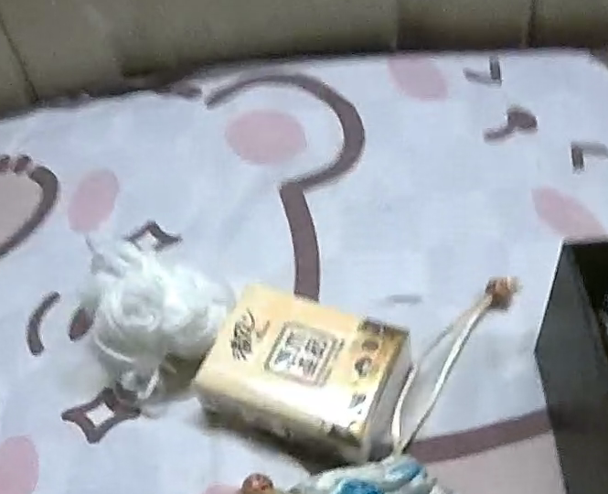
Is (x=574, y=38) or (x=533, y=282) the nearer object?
(x=533, y=282)

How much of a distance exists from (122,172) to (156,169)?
20 mm

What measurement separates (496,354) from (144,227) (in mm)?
182

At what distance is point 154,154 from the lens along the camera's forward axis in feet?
1.235

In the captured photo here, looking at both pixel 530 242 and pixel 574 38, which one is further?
pixel 574 38

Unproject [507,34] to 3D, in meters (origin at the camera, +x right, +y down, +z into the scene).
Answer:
(0.144, -0.154, 0.455)

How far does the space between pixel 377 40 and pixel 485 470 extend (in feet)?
1.006

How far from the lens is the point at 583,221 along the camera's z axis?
0.324 m

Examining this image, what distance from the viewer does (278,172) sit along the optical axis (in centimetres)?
35.6

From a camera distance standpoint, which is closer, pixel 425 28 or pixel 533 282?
pixel 533 282

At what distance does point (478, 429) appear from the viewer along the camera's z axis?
25.3 centimetres

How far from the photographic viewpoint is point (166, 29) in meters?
0.444

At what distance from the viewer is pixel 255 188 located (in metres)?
0.350

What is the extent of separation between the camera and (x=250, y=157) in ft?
1.202

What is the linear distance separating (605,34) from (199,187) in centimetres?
31.1

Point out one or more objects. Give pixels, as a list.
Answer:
- tan box (302, 383)
- white fluffy ball (146, 315)
- black bin (567, 379)

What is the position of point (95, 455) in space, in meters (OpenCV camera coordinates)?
(-0.085, 0.083, 0.259)

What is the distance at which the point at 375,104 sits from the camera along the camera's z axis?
15.36 inches
